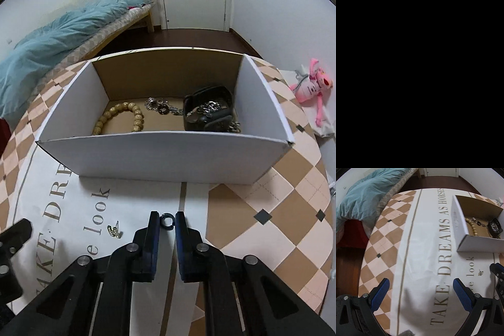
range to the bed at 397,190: 435 mm
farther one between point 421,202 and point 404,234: point 421,202
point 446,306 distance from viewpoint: 126 mm
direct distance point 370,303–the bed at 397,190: 647 mm
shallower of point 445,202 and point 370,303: point 370,303
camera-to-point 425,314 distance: 128 mm
